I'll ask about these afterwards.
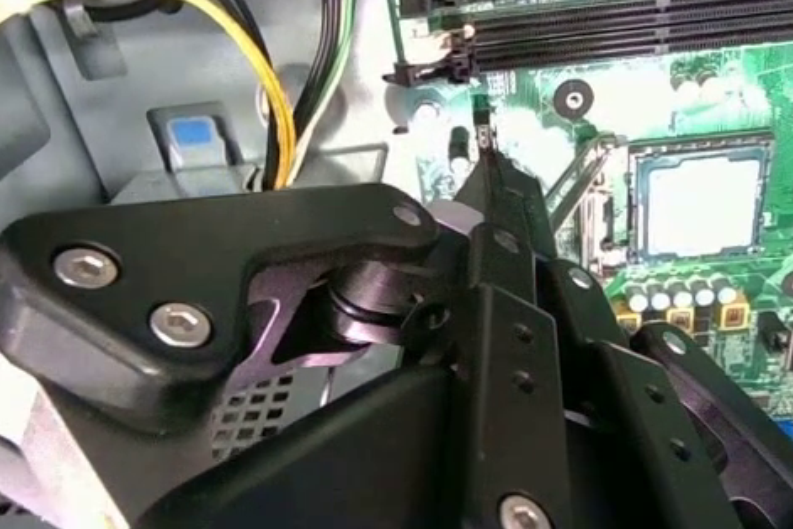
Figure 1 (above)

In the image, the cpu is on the right.
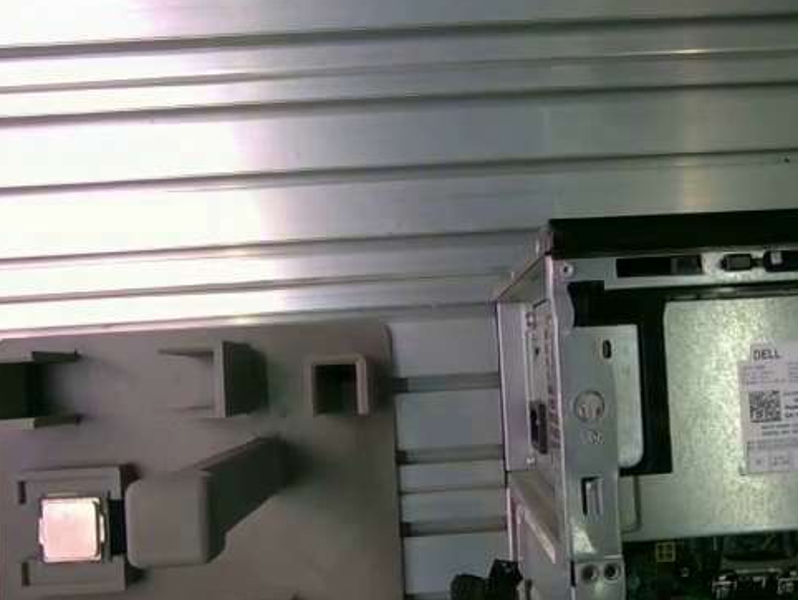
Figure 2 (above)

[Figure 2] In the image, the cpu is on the left.
